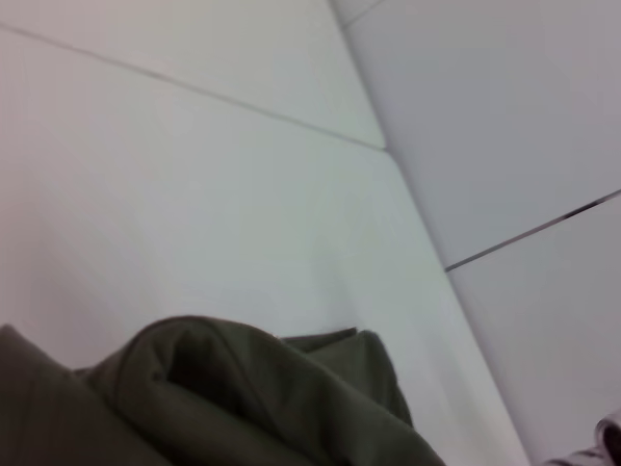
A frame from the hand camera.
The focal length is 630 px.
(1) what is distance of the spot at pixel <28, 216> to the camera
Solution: 32cm
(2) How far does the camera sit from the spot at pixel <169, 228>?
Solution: 41cm
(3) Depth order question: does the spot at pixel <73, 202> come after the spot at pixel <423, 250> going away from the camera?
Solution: no
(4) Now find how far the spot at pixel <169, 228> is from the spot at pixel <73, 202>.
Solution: 7cm
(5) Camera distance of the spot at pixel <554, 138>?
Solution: 78cm
